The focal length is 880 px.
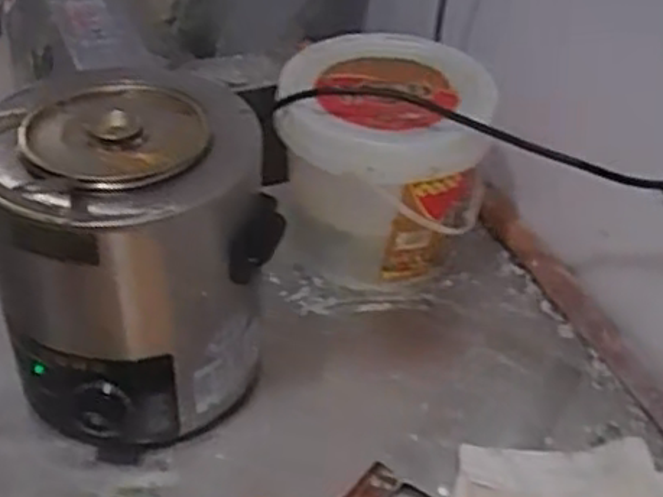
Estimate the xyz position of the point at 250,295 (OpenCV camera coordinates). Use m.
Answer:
(-0.071, 0.041, 0.776)

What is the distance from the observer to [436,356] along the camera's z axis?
0.917m

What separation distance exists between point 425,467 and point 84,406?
0.307 metres

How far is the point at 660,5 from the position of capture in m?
1.074

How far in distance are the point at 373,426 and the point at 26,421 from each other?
32.7 cm

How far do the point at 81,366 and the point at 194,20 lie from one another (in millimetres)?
882

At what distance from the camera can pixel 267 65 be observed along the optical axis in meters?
1.222

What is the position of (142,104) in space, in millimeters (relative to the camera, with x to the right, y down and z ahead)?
(-163, -124, 758)

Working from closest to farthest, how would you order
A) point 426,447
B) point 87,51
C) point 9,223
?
point 9,223
point 426,447
point 87,51

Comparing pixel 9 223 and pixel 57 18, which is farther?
pixel 57 18

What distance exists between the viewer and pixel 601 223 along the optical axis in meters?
0.878

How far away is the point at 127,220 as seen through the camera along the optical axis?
649 mm

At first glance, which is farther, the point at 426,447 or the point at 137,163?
the point at 426,447

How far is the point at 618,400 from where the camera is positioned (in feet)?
2.893

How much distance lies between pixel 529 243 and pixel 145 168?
50.3 centimetres

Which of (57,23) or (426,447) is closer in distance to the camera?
(426,447)

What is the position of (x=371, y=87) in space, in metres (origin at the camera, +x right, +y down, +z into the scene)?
(0.041, -0.163, 0.892)

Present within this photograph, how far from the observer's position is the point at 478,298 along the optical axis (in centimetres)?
98.7

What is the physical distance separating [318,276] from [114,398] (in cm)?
32.0

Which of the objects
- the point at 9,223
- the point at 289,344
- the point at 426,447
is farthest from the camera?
the point at 289,344

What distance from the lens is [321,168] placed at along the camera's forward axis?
2.914ft

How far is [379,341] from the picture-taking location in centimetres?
93.2

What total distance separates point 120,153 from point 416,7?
0.685m
